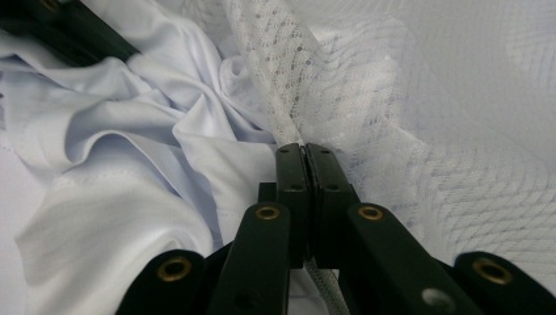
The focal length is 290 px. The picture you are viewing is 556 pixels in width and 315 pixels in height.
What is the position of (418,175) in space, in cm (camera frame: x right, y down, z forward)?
(7.7, 0.9, 15.3)

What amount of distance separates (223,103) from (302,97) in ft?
0.131

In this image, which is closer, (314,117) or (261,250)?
(261,250)

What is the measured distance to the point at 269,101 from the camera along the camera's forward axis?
0.125 metres

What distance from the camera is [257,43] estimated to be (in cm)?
13.5

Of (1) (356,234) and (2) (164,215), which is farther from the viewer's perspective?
(2) (164,215)

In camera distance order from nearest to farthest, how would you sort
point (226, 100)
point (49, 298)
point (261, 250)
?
point (261, 250) → point (49, 298) → point (226, 100)

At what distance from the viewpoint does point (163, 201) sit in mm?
131

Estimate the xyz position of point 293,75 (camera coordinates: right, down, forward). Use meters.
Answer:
(0.008, -0.040, 0.136)

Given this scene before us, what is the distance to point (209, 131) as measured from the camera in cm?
13.8

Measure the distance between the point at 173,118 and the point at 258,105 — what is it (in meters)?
0.046

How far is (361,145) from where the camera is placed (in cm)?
15.3

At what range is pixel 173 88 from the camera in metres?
0.153

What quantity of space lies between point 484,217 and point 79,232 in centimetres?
20.1

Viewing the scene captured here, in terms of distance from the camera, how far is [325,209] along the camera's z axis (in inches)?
3.14

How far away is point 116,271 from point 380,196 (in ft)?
0.421

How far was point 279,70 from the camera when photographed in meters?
0.134
